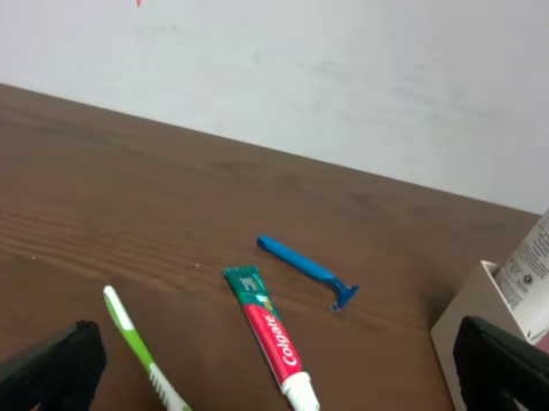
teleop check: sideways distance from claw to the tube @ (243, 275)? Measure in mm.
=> 24mm to the left
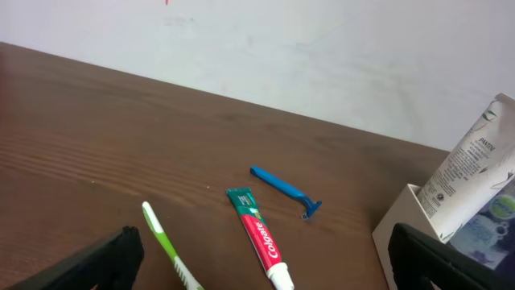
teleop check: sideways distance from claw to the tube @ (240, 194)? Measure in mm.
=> 25mm to the left
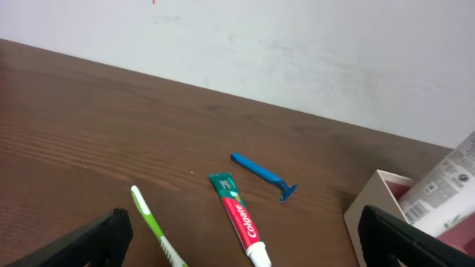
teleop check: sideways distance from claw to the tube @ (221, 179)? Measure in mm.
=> 24mm to the left
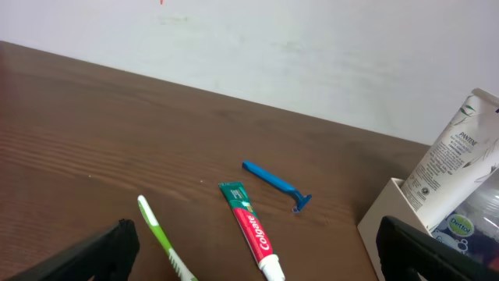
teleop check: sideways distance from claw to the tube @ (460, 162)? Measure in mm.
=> 198mm to the right
